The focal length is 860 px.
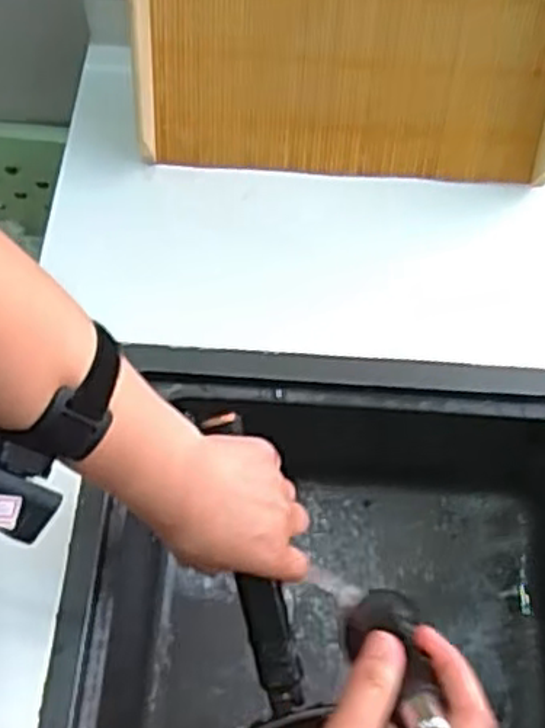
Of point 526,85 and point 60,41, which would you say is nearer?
point 526,85

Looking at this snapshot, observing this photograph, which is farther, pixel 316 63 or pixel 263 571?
pixel 316 63

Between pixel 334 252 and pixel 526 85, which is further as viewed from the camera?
pixel 334 252

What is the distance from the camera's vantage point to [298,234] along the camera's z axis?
2.466 feet

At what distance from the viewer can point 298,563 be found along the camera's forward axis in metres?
0.576

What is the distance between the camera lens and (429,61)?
65.9 centimetres

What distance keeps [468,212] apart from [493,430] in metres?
0.195

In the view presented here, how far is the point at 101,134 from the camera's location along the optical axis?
741mm

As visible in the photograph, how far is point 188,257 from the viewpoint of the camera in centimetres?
75.9

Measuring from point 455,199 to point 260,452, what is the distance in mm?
317

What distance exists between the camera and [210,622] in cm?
76.1

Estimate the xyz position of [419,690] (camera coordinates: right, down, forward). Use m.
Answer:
(0.069, 0.152, 0.419)

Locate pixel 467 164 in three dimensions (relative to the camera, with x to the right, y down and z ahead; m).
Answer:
(0.165, -0.170, 0.715)

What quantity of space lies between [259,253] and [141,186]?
0.385ft

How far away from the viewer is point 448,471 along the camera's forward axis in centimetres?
77.2

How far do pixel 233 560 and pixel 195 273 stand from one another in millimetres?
309

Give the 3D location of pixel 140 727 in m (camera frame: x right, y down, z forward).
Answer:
(-0.107, 0.291, 0.734)

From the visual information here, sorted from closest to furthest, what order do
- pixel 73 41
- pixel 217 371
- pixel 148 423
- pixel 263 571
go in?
pixel 148 423 → pixel 263 571 → pixel 217 371 → pixel 73 41

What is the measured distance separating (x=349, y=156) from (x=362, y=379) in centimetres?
19.7

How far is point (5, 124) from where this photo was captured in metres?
0.941

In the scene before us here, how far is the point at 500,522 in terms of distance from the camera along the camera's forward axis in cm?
79.3

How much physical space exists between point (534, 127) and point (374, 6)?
0.168 m

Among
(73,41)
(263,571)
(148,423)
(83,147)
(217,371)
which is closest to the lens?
(148,423)
